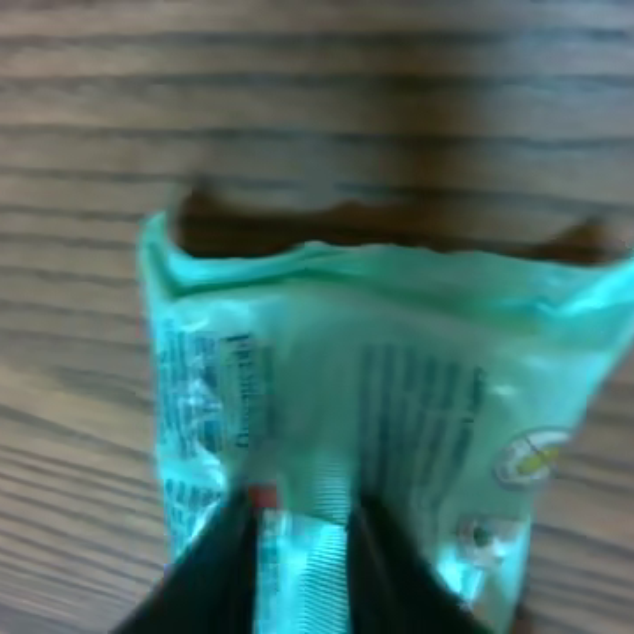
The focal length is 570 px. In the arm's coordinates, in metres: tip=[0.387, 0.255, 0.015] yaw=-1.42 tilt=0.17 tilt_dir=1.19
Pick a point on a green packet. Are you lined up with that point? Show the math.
Green packet: at (377, 368)
Going straight down, the gripper lands at: (298, 524)
Error right in the image ≈ 0.011 m
Error up in the image ≈ 0.027 m
Image right, in the arm's axes = (cos(yaw), sin(yaw)) = (cos(-1.42), sin(-1.42)) = (0.150, -0.989)
Image up, in the arm's axes = (-sin(yaw), cos(yaw)) = (0.989, 0.150)
Move = error right × image right + error up × image up = 0.011 × (0.150, -0.989) + 0.027 × (0.989, 0.150) = (0.028, -0.007) m
Goal = tip + move = (0.387, 0.255) + (0.028, -0.007) = (0.415, 0.248) m
Length of the move = √(0.028² + (-0.007)²) = 0.029 m
Lined up (within 0.02 m)? 0.029 ≥ 0.02, so no
